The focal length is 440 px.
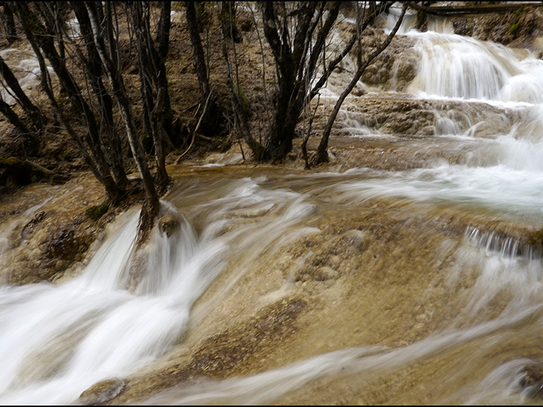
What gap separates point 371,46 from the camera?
1341 centimetres

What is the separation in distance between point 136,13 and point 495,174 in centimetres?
549

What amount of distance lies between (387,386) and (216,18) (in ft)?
39.7

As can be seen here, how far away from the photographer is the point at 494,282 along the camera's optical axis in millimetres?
3343

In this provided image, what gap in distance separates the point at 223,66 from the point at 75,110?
5.72 m

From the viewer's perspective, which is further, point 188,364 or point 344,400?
point 188,364

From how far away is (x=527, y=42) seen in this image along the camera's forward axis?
43.6 feet

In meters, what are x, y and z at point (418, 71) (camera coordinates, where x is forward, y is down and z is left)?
(12.34, -3.78, -4.21)

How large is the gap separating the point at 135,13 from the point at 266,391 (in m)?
5.19

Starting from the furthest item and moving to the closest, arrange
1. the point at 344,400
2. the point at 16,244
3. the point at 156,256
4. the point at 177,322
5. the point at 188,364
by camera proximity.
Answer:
the point at 16,244
the point at 156,256
the point at 177,322
the point at 188,364
the point at 344,400

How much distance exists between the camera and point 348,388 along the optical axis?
2646 millimetres

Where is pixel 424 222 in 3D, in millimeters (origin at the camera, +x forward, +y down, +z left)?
(4128, 179, -1461)

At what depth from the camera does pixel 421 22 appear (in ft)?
50.5

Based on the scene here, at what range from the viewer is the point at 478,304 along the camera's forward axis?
10.6 ft

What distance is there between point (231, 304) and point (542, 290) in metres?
2.54

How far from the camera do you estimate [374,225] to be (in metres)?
4.20

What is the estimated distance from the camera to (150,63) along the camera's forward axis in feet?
21.4

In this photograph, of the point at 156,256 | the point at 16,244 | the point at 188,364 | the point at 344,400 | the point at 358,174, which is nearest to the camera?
the point at 344,400

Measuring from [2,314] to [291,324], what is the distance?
333 cm

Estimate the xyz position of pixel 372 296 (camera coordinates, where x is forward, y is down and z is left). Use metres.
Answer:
(3.54, 0.76, -0.82)

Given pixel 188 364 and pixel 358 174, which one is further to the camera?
pixel 358 174

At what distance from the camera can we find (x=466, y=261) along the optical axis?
3.57m

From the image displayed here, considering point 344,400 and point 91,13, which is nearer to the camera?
point 344,400
